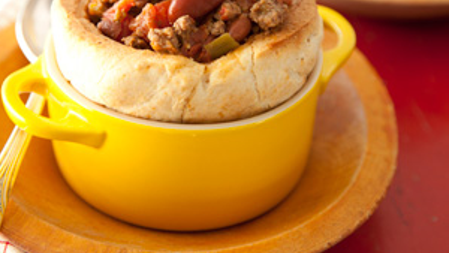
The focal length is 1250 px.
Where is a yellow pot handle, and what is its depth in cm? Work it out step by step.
Pixel: (39, 122)
Opposite edges: (5, 80), (98, 147)
Size in the image = √((98 - 5)² + (147 - 80)²) = 115 px
Real size ≈ 4.2 cm
Distance from the camera = focal length · real size / size in the image = 1250 · 4.2 / 115 = 45.7 cm
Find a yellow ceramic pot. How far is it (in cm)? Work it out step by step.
Pixel: (175, 151)
Opposite edges: (14, 122), (307, 148)
Size in the image = √((307 - 14)² + (148 - 122)²) = 294 px
Real size ≈ 11.0 cm
Distance from the camera = focal length · real size / size in the image = 1250 · 11.0 / 294 = 46.8 cm
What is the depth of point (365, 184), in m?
0.488
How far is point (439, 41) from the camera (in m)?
0.629
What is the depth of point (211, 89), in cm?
44.7
